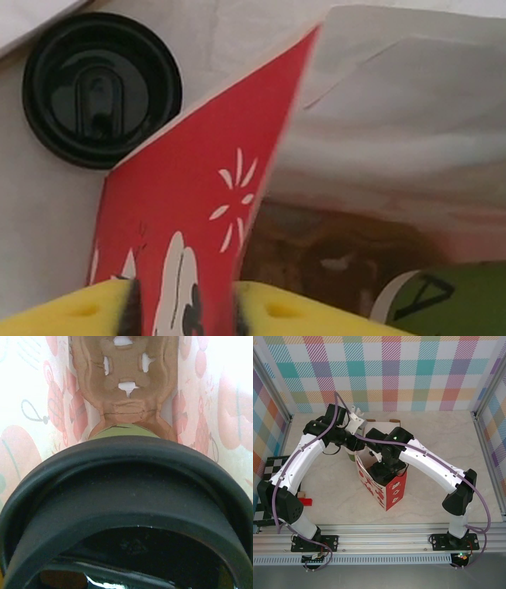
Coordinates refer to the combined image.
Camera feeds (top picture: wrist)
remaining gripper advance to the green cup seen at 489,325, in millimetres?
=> 56mm.
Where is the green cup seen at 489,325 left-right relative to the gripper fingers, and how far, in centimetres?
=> 9.7cm right.
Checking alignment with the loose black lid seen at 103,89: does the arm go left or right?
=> Left.
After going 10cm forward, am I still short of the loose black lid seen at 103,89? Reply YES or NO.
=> YES.
